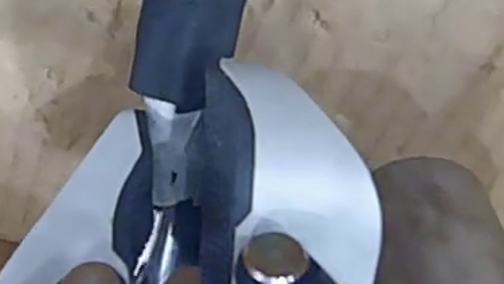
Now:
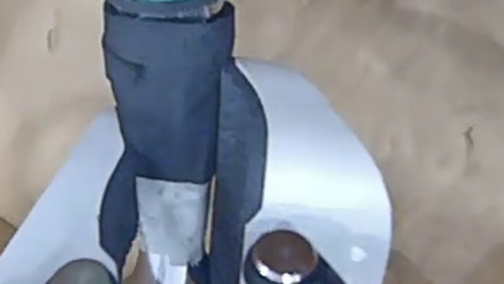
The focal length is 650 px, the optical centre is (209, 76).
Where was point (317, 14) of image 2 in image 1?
out of view
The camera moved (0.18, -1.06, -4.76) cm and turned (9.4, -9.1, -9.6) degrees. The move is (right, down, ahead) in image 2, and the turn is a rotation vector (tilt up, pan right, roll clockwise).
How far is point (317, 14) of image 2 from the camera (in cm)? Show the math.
Same point in image 1: out of view, so can't triangulate
Depth by eye ≈ 18.0 cm
